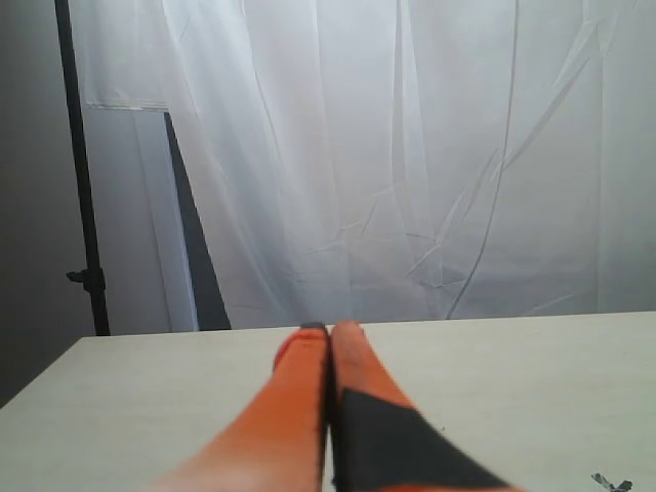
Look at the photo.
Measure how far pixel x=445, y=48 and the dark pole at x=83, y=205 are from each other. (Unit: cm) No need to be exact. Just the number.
60
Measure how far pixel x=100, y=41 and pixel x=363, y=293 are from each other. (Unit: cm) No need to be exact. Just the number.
57
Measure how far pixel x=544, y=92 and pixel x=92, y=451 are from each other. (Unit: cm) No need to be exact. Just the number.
73
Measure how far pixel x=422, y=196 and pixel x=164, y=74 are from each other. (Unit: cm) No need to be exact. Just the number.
44
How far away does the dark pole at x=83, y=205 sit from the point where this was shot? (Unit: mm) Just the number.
800
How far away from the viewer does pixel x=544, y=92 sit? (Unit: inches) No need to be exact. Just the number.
29
